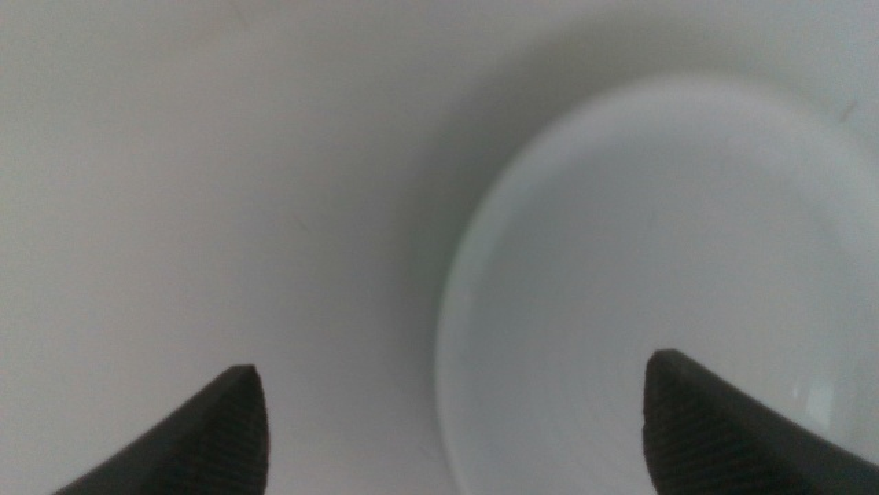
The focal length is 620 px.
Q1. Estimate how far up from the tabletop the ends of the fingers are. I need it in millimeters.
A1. 106

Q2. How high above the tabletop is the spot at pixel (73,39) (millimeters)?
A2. 0

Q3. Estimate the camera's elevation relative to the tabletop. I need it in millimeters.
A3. 224

